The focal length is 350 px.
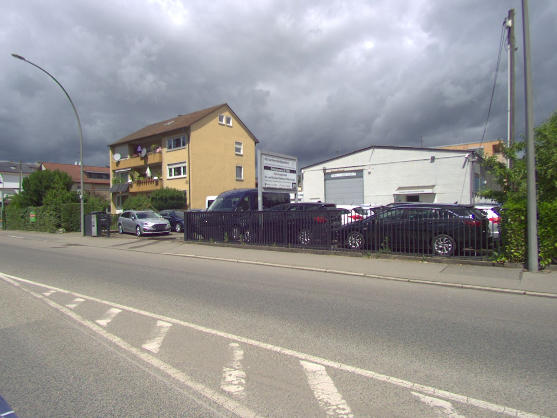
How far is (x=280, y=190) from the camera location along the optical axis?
14832 millimetres

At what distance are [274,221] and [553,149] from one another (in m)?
8.30

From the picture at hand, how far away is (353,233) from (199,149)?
84.1ft

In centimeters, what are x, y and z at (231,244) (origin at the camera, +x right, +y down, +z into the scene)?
(-192, 141, 1417)

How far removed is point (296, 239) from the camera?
1229 cm

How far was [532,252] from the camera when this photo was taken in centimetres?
842

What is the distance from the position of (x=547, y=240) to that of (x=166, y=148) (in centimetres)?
3298

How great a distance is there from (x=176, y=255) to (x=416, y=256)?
7.88m

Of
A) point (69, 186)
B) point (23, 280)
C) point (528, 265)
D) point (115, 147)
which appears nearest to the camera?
point (23, 280)

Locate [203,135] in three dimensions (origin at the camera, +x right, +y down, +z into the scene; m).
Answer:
(-7.43, -7.10, 34.60)

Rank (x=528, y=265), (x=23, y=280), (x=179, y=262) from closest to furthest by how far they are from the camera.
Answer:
(x=23, y=280)
(x=528, y=265)
(x=179, y=262)

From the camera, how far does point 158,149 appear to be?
1500 inches

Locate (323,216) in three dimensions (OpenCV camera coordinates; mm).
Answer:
(1448, 230, 11494)

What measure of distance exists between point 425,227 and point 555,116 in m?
3.88

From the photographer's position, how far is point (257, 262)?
1045 cm

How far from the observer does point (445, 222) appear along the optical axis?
31.0 ft

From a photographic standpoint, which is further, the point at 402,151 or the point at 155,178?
the point at 155,178

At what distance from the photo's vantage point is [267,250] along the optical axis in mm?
12610

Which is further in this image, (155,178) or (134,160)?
(134,160)

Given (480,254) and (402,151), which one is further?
(402,151)

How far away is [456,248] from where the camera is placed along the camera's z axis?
9.35 meters

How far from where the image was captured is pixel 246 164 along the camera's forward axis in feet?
130

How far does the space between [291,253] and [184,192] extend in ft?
79.0
